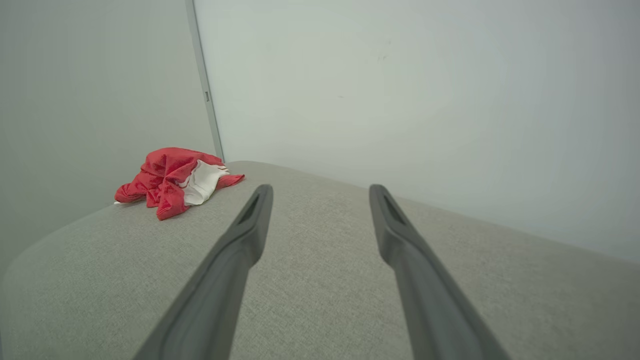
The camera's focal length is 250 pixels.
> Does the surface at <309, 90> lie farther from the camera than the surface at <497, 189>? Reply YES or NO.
YES
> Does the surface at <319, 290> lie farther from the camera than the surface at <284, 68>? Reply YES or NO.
NO
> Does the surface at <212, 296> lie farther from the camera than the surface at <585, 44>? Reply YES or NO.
NO
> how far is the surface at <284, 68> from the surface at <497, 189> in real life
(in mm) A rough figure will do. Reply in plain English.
approx 615 mm
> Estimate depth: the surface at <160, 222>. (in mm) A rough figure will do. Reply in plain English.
390 mm.
